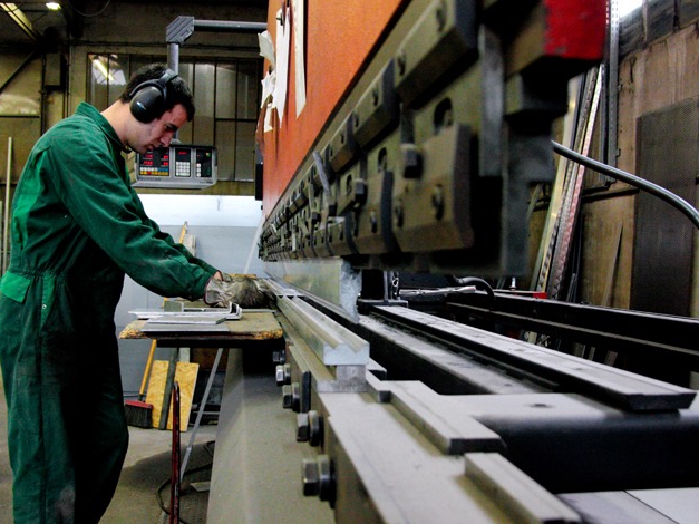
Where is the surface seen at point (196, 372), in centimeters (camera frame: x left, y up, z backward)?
(111, -80, -402)

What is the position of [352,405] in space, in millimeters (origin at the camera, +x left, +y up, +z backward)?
(-4, -177, -681)

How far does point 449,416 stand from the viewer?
0.59 m

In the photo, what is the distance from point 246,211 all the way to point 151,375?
63.7 inches

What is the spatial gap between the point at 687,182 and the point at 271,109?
7.56 feet

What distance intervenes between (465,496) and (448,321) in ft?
3.31

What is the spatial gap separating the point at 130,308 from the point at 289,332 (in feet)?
11.9

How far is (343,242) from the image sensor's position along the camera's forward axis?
84 cm

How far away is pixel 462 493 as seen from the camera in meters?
0.45

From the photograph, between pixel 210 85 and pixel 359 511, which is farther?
pixel 210 85

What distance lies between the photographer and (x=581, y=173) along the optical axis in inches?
152

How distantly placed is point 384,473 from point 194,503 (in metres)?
2.55

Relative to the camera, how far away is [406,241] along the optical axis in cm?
56

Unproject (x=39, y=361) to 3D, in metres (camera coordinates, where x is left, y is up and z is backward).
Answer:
(0.81, -0.26, -1.46)

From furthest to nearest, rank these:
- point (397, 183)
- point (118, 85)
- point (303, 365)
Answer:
point (118, 85) > point (303, 365) > point (397, 183)

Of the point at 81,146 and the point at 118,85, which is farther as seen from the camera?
the point at 118,85

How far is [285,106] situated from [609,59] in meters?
2.72

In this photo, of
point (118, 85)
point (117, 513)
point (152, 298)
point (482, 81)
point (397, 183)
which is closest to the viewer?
point (482, 81)

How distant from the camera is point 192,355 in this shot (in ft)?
14.0

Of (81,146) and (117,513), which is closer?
(81,146)

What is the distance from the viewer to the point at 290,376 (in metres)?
1.02

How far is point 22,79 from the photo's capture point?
341 inches

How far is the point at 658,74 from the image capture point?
3.33 m
